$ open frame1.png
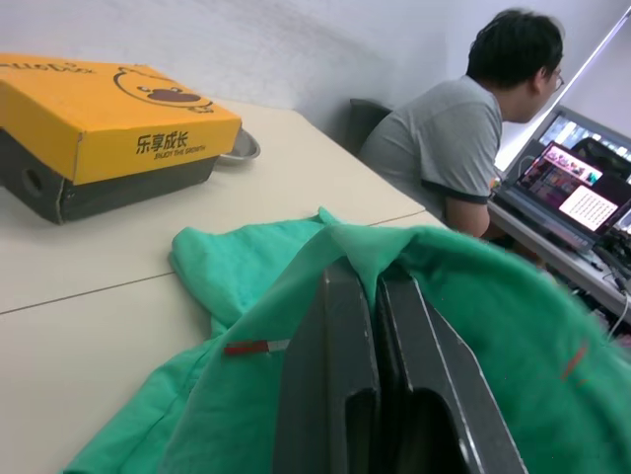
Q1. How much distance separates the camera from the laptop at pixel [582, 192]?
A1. approx. 137.0 cm

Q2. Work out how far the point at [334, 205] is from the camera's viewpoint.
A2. approx. 56.8 cm

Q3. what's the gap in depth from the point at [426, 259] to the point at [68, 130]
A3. approx. 17.0 cm

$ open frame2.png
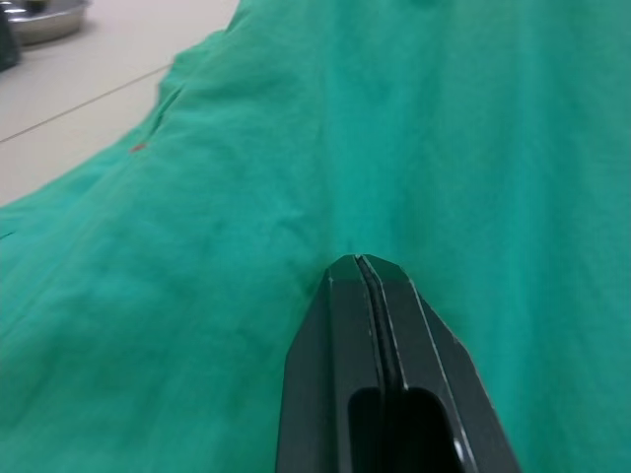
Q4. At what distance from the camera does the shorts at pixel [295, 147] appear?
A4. approx. 10.0 cm

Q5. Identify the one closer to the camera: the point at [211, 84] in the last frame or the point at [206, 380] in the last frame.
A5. the point at [206, 380] in the last frame

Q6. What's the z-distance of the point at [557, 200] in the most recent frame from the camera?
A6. approx. 9.1 cm

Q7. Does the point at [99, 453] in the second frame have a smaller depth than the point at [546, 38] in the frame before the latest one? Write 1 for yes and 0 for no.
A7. 1

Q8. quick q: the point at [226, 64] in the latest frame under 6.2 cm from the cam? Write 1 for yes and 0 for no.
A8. 0

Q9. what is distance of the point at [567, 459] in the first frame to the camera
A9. approx. 8.2 cm

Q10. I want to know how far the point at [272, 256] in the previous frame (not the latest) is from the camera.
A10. approx. 37.5 cm

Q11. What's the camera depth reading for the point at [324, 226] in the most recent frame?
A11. approx. 9.7 cm

